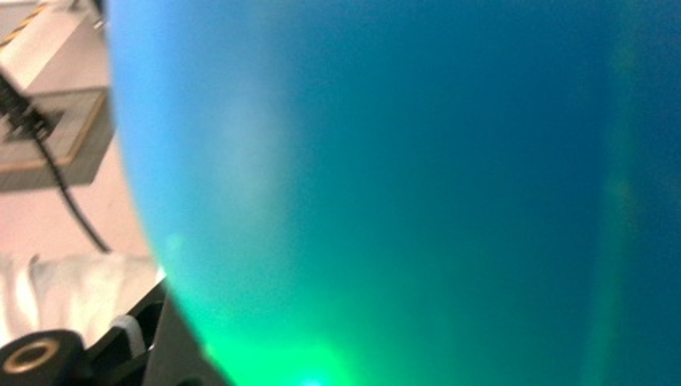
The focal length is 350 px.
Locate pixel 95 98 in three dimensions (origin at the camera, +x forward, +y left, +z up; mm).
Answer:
(1633, 1153, 441)

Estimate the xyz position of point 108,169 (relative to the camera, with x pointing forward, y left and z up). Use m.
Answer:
(1.313, 0.877, 0.086)

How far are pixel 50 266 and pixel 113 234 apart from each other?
85.8cm

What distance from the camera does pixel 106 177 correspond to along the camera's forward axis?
129.0 centimetres

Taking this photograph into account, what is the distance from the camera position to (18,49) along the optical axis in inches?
75.25

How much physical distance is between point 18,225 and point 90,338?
1.266 m

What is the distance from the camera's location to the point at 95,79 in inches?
68.20

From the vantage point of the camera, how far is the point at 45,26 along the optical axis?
6.822ft

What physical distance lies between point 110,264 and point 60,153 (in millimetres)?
1364

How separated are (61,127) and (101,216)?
633 millimetres

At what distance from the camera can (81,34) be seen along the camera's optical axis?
2.037 metres

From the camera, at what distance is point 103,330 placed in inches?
13.31

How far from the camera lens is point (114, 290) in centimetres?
35.8

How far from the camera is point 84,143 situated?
1.431m

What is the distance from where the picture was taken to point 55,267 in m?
0.369

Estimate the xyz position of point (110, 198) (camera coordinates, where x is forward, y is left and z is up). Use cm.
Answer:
(121.8, 80.8, -2.1)
